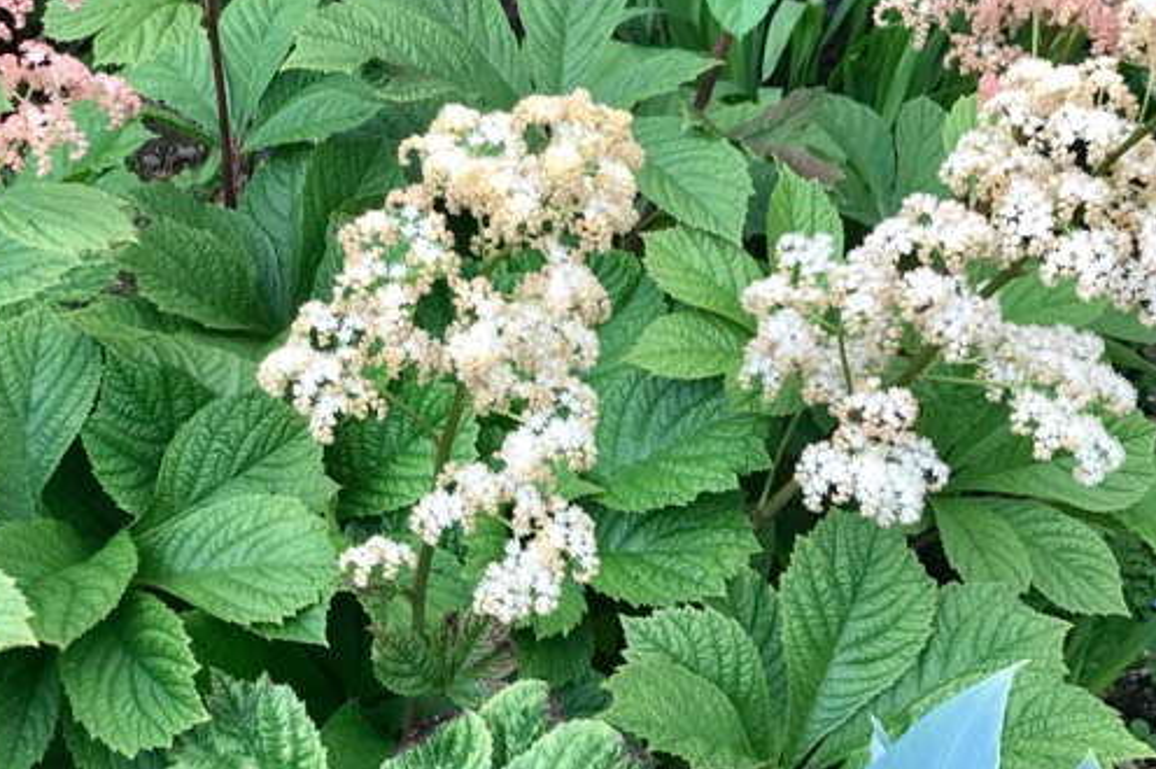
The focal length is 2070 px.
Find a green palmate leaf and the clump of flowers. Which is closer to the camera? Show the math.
Green palmate leaf: at (849, 621), depth ≈ 140.0 cm
Clump of flowers: at (483, 334), depth ≈ 111.5 cm
Compare the depths: 111.5 < 140.0
Closer: clump of flowers
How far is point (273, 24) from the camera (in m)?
1.82
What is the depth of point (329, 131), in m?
1.74
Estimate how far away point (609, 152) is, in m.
1.18
